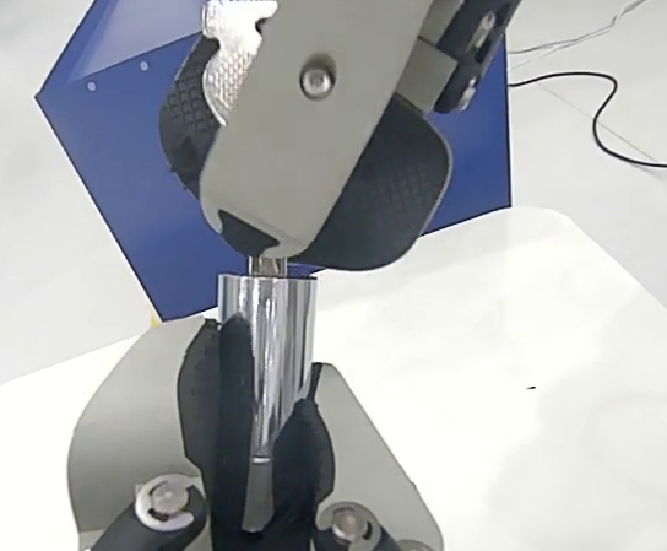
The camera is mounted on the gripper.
Seen from the camera, which is farther off, the table at 617,428 or the chrome cylinder lock at 274,330?
[A] the table
[B] the chrome cylinder lock
=> A
Which object has the greater depth, the point at 227,74 or the point at 430,476?
[A] the point at 430,476
[B] the point at 227,74
=> A
Tell me the distance from the camera to the point at 547,509.
[A] 34 cm
[B] 4 cm
[C] 16 cm
[D] 8 cm
=> A
the depth at the point at 381,405?
[A] 43 cm
[B] 88 cm
=> A
How far from the camera would you say the point at 163,77 is?
[A] 53 cm
[B] 29 cm
[C] 98 cm
=> A
Judging by depth only, is the point at 428,444 nearer to the viewer than the point at 259,139?
[A] Yes
[B] No
=> B
How far apart are the chrome cylinder lock at 274,330 and the table at 617,428 in real space, point to point?
[A] 22 cm
[B] 33 cm
=> B
Determine the distance from the point at 227,74 to the point at 430,476.
[A] 49 cm
[B] 116 cm
[C] 32 cm
[D] 76 cm
=> C
